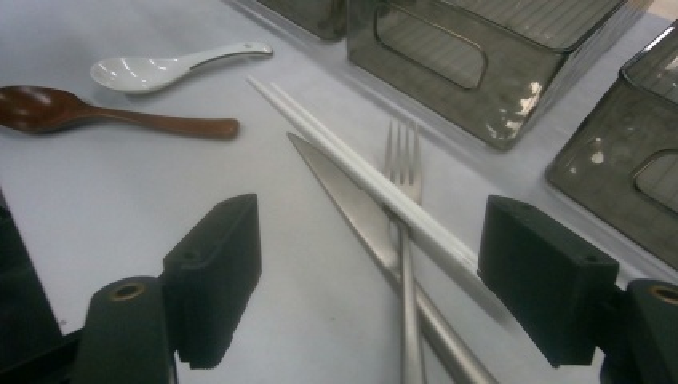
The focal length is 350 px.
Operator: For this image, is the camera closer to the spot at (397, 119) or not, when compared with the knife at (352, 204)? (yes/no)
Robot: no
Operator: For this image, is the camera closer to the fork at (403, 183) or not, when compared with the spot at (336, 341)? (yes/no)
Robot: no
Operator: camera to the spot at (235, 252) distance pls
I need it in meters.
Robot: 0.079
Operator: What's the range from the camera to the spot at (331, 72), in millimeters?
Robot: 279
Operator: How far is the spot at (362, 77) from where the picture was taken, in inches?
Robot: 10.8
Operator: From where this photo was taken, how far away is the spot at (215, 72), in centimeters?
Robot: 28.2
